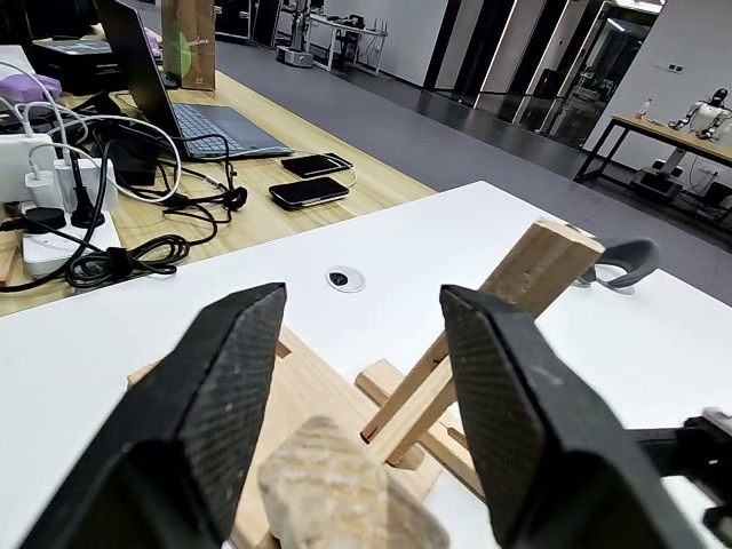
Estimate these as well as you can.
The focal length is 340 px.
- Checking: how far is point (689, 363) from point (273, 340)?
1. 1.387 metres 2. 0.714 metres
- 2.
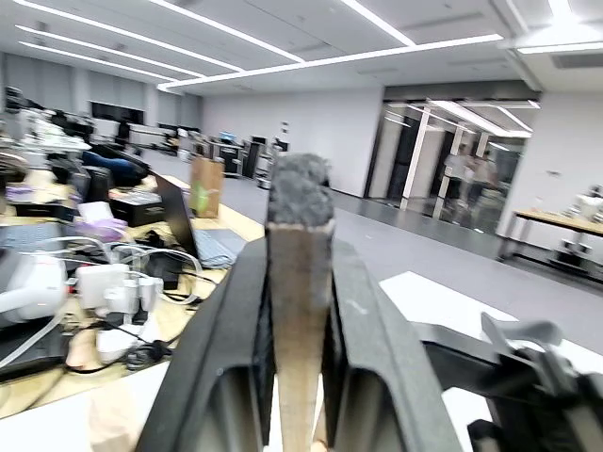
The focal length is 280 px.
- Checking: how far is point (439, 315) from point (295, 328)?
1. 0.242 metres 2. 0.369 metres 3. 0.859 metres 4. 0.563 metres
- 3.
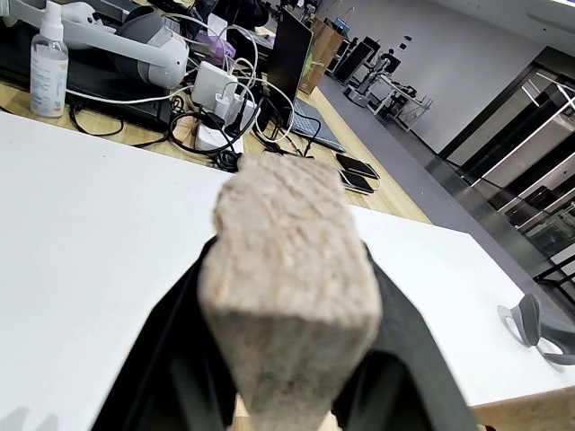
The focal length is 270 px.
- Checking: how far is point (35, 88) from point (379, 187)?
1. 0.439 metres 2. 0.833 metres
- 2.
